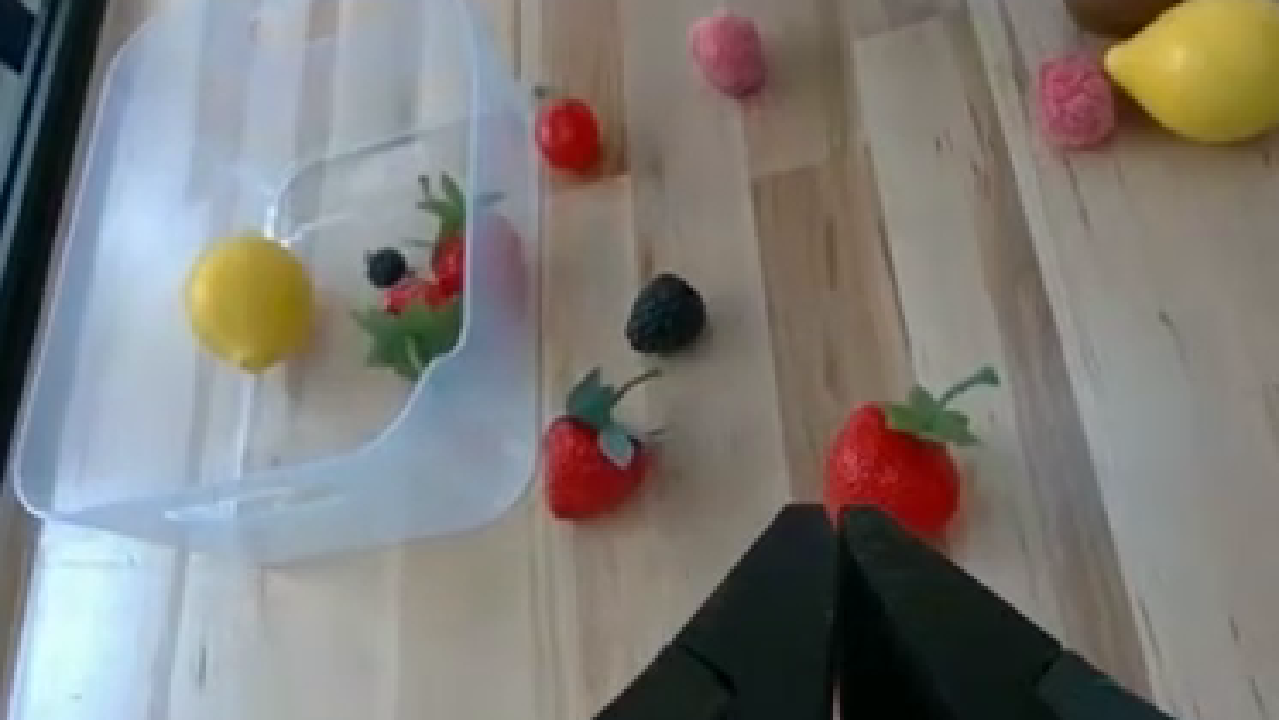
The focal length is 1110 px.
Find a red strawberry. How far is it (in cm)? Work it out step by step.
Pixel: (591, 447)
Edges: (593, 517), (599, 373)
Apparent span = √((599 - 593)² + (517 - 373)²) = 144 px
Actual span ≈ 4.6 cm
Distance = focal length · actual span / apparent span = 1110 · 4.6 / 144 = 35.5 cm
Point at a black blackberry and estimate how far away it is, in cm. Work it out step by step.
Pixel: (666, 320)
Edges: (636, 347), (694, 289)
Apparent span = √((694 - 636)² + (347 - 289)²) = 82 px
Actual span ≈ 2.6 cm
Distance = focal length · actual span / apparent span = 1110 · 2.6 / 82 = 35.2 cm
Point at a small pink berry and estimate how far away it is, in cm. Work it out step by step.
Pixel: (721, 36)
Edges: (711, 15), (749, 92)
Apparent span = √((749 - 711)² + (92 - 15)²) = 86 px
Actual span ≈ 3.0 cm
Distance = focal length · actual span / apparent span = 1110 · 3.0 / 86 = 38.7 cm
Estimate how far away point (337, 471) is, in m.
0.33
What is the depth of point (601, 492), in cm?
33.5
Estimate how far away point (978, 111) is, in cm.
36.5
